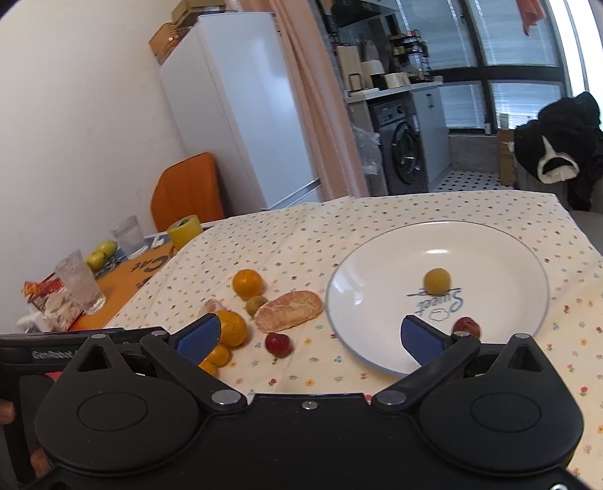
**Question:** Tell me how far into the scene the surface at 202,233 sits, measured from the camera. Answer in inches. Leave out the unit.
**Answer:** 22.8

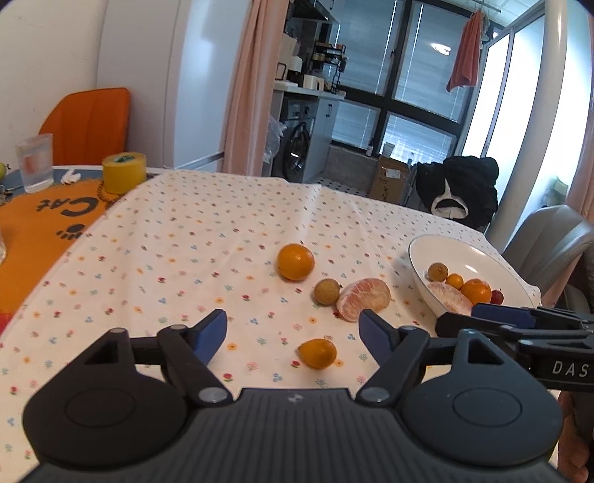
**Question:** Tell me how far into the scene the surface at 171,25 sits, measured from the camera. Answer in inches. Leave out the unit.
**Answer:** 24.0

